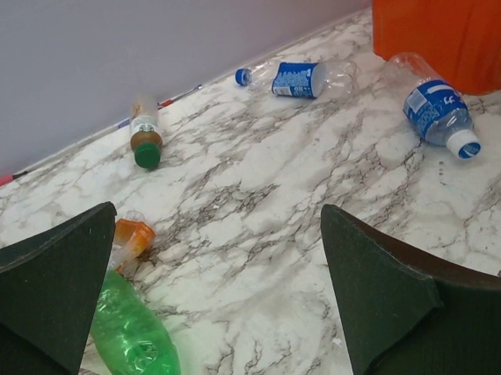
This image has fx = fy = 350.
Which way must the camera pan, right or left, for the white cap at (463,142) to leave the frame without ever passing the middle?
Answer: left
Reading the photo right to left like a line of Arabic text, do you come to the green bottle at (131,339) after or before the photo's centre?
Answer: after
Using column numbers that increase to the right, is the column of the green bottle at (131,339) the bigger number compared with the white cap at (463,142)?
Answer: no
